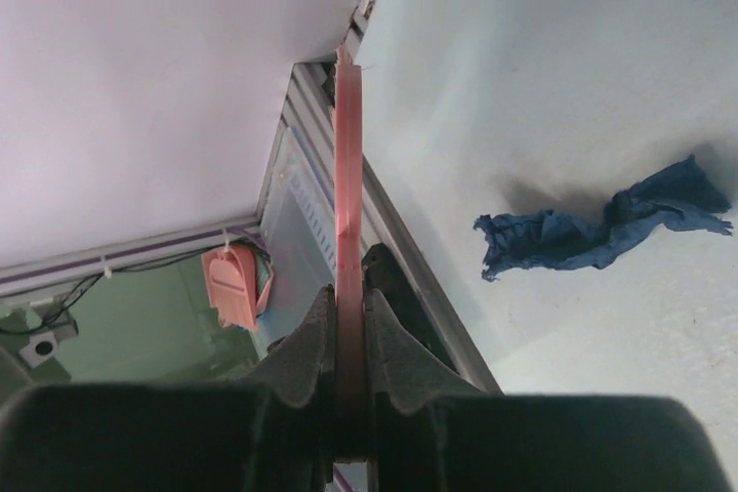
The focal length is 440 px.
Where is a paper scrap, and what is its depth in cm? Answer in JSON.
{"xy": [596, 226], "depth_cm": 21.6}
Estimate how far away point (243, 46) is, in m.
0.411
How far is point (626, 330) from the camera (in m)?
0.221
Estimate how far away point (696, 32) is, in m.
0.169
